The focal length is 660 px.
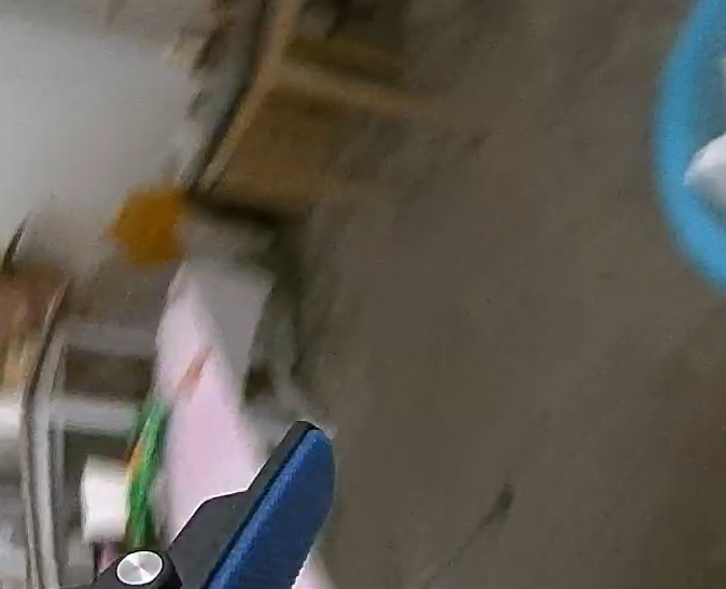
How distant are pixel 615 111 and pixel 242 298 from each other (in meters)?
0.541

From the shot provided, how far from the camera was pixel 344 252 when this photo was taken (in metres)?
1.562

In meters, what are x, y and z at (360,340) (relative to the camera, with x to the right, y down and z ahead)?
(-0.007, 0.097, 1.400)

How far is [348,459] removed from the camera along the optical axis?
138.4cm

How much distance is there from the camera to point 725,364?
0.557m

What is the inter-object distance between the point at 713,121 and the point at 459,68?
0.839 metres

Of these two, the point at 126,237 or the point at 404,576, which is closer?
the point at 404,576

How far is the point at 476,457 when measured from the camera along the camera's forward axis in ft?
3.069

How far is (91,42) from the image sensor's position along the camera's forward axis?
226.2 cm

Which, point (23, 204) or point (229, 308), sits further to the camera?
point (23, 204)

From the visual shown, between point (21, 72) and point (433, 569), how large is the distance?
7.406 feet

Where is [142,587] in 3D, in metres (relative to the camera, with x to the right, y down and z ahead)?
(-0.031, 0.037, 0.076)

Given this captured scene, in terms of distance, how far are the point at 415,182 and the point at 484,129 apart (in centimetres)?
24.0

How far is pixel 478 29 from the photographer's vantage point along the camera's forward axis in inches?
44.63

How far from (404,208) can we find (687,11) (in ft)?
2.370

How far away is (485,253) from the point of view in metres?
0.993

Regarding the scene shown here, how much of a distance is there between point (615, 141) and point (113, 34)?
2155mm

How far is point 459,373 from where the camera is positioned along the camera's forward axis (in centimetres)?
101.4

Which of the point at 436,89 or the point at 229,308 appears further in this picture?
the point at 436,89

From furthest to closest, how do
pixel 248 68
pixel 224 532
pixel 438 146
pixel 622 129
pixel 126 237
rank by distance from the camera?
1. pixel 126 237
2. pixel 438 146
3. pixel 248 68
4. pixel 622 129
5. pixel 224 532

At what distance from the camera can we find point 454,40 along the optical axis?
1216 millimetres

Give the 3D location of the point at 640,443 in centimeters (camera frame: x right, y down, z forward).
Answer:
(28.9, 16.4, 64.8)

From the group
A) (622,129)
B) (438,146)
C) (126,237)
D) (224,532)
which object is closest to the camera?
(224,532)
